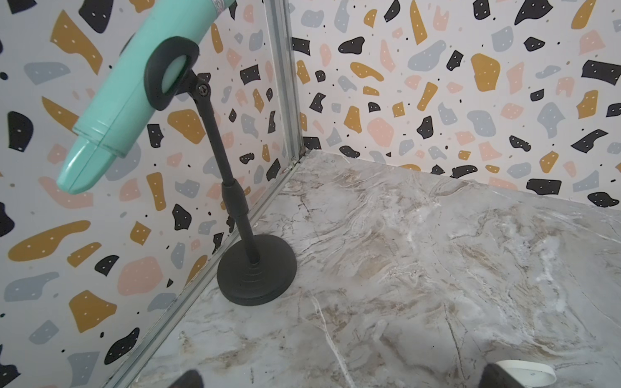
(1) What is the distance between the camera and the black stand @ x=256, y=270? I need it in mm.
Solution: 398 mm
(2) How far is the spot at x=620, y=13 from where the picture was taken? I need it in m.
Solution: 0.347 m
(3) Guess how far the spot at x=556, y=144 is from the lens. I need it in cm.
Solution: 45.3 cm
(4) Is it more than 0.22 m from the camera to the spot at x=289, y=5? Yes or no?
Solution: Yes
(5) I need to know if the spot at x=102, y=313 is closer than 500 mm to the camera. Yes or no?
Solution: Yes
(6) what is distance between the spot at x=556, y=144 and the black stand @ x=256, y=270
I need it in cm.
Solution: 53.9 cm
